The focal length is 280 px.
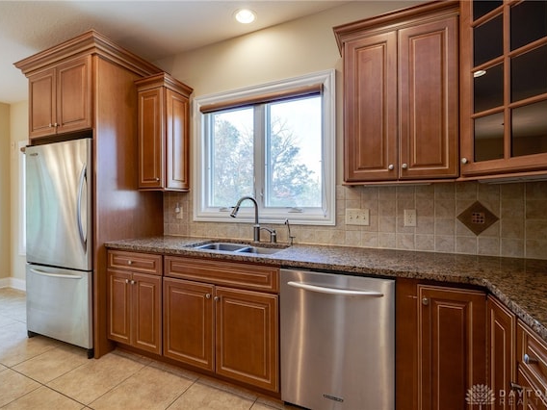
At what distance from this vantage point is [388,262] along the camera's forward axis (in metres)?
1.62

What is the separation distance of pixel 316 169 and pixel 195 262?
1.22 metres

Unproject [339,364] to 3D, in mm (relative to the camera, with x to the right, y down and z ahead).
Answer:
(364, 886, 1571)

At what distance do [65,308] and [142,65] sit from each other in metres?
2.29

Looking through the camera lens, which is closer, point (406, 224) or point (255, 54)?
point (406, 224)

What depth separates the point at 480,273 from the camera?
1.39m

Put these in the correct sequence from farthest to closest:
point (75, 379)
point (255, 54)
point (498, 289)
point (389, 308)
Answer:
point (255, 54)
point (75, 379)
point (389, 308)
point (498, 289)

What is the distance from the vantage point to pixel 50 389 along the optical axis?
1.86 metres

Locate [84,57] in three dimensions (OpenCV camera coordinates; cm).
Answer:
(-155, -121, 224)

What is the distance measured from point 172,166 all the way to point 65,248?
1.14 metres

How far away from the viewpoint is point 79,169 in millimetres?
2229

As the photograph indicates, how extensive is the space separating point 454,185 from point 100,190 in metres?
2.64

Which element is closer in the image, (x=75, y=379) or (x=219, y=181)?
(x=75, y=379)

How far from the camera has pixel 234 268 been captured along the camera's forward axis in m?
1.85

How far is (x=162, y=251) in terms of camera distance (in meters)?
2.09

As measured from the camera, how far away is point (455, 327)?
1360mm

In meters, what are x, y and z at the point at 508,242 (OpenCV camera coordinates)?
(1.46, 0.23, 1.78)

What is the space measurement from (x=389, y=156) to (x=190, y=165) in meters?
1.88

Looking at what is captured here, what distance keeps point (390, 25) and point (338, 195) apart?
45.5 inches

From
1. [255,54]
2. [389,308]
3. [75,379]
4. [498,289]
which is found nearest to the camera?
[498,289]

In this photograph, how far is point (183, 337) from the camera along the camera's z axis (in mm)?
2021

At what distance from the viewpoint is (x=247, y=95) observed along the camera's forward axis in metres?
2.55

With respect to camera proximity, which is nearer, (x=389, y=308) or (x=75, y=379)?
(x=389, y=308)
